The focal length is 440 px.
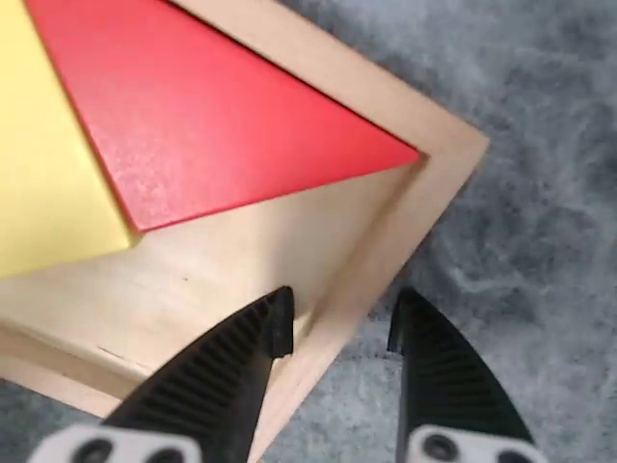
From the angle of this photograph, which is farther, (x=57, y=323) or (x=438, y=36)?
(x=57, y=323)

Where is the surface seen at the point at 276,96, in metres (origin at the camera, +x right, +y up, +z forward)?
(-0.006, 0.030, 0.102)

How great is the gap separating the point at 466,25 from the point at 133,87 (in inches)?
3.08

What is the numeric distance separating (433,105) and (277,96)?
0.117 ft

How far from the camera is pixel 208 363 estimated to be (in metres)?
0.096

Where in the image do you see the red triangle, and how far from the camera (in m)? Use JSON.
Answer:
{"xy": [213, 116], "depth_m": 0.106}

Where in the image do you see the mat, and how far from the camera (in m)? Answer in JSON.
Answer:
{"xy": [540, 145], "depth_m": 0.106}

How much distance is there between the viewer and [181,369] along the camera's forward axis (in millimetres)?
93

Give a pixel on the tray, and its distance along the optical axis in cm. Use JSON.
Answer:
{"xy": [424, 203], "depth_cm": 10.8}

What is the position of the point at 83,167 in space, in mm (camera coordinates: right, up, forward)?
(-58, 16, 115)

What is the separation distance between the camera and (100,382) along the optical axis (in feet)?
0.455

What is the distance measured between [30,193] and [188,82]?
5.5 cm

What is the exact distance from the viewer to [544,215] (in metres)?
0.113

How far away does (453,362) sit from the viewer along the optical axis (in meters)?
0.095

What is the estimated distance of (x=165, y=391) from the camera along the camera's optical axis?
88 mm

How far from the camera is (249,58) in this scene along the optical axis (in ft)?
0.328

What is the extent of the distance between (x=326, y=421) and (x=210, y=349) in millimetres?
62

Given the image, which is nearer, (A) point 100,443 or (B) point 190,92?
(A) point 100,443

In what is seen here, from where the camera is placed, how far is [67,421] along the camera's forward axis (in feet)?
0.503

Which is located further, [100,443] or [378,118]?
[378,118]
